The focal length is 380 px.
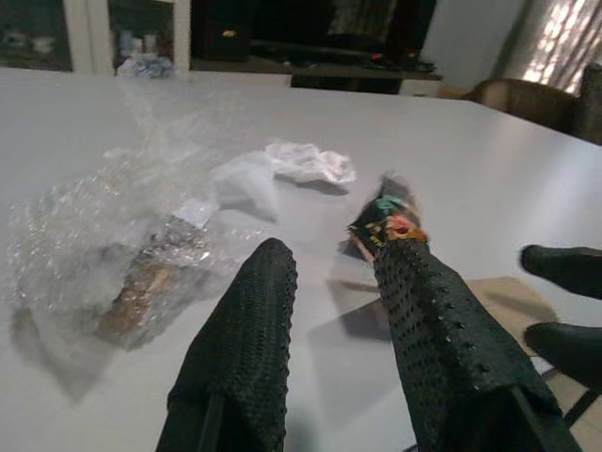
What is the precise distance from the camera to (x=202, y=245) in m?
0.209

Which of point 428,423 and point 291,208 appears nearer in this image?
point 428,423

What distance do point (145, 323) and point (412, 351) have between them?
0.142m

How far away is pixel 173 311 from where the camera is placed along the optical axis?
7.91 inches

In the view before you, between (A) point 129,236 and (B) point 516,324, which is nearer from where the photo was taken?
(A) point 129,236

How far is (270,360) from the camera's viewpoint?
0.206ft

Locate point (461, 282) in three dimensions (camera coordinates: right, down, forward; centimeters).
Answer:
(3.2, 1.2, 7.7)

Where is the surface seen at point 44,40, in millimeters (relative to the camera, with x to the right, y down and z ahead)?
(-730, -522, 1064)

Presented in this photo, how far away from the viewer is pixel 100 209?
7.62 inches

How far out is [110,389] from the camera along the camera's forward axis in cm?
15.8

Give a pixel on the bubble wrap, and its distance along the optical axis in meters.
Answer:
(114,235), 0.183 meters

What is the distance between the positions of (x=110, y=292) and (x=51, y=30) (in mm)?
1220

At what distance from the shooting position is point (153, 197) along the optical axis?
0.681 ft

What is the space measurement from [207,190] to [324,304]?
107 mm

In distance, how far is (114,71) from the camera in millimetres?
1199

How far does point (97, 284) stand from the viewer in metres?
0.177

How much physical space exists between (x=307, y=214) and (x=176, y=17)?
47.98 inches

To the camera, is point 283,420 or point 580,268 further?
point 580,268
